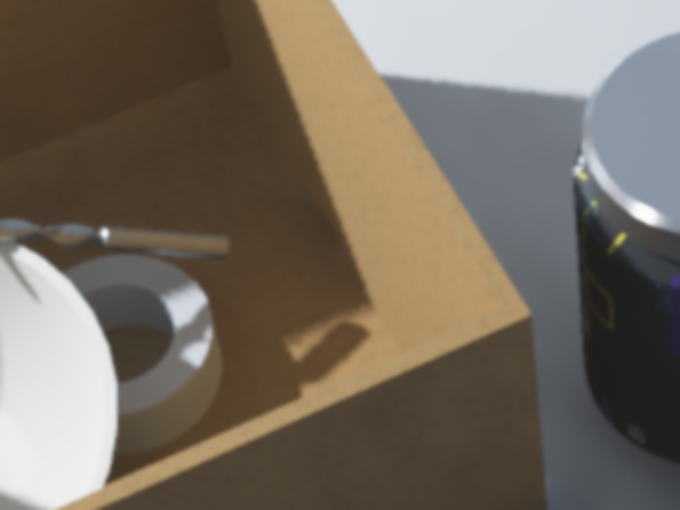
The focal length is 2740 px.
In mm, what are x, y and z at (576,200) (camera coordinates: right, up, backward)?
(57, 13, -657)

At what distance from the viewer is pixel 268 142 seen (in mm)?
783

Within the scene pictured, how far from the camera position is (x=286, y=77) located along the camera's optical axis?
728 mm

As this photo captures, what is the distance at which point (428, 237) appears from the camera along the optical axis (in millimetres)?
642

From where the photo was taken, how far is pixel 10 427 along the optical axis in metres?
0.719

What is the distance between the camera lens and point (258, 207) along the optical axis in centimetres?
76.9

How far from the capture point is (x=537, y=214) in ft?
2.500

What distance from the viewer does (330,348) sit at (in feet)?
2.423

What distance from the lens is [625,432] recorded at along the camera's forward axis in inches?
27.82

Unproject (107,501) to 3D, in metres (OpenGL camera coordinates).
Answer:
(-0.049, -0.052, -0.579)

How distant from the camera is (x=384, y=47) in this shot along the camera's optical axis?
2.637ft
